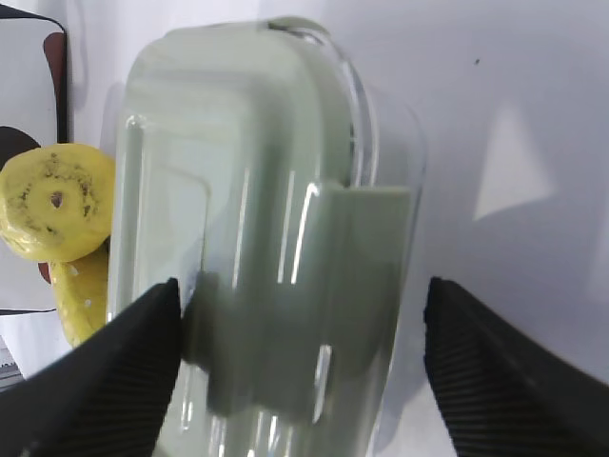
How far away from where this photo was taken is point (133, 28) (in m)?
0.293

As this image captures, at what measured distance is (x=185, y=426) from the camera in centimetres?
12.9

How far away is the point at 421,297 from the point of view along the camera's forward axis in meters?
0.144

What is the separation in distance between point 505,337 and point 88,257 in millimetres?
287

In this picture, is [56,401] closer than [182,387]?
Yes

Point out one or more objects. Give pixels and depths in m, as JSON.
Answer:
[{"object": "lunch box", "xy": [257, 248], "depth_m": 0.103}]

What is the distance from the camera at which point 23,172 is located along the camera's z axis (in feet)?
0.861

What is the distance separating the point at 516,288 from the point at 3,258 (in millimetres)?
370

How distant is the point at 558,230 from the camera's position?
4.50 inches

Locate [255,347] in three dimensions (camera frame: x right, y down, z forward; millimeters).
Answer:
(-11, 30, 105)

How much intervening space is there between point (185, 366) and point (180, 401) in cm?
1.1

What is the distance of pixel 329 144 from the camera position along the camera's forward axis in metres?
0.094

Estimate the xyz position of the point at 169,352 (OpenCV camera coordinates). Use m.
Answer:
(-0.031, 0.032, 0.107)

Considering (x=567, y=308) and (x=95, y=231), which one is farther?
(x=95, y=231)

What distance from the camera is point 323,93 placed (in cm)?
9.5

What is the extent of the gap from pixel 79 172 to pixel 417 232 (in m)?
0.210

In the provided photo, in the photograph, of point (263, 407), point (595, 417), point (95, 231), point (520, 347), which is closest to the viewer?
point (595, 417)

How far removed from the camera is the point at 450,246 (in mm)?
136
